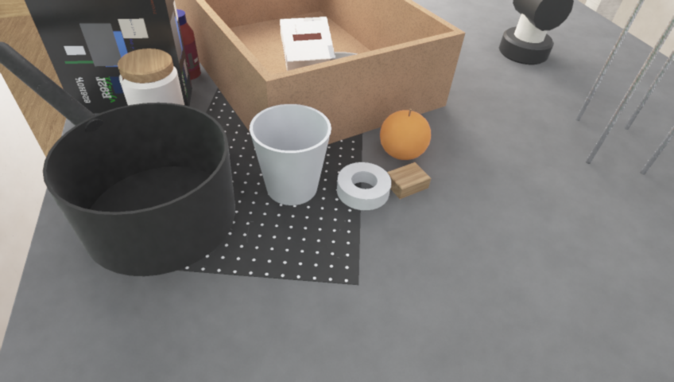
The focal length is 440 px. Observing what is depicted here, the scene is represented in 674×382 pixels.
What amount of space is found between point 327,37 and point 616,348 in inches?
21.44

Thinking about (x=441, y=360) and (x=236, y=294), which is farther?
(x=236, y=294)

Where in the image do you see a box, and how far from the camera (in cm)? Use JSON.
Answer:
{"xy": [306, 41], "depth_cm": 66.8}

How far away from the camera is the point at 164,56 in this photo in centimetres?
55.4

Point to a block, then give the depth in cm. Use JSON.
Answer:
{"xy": [408, 180], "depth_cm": 53.7}

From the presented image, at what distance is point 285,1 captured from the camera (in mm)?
863

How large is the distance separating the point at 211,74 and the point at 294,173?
32.5cm

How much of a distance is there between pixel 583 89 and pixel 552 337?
510mm

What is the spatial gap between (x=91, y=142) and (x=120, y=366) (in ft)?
0.786

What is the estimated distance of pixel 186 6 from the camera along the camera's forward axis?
2.291 ft

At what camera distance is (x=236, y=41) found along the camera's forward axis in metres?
0.551

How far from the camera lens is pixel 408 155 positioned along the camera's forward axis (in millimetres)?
565

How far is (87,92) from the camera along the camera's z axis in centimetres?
60.4

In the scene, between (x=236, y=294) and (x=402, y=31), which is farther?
(x=402, y=31)

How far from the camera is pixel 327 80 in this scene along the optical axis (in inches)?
21.01

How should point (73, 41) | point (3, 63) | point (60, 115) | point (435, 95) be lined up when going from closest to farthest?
point (3, 63) → point (73, 41) → point (435, 95) → point (60, 115)

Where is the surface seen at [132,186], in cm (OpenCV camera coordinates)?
(-24.5, -0.5, 52.2)

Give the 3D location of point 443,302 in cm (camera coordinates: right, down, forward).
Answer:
(10.8, 11.2, 44.0)

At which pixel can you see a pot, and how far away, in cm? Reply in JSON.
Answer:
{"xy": [137, 177], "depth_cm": 53.3}

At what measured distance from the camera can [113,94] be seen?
61.1 cm
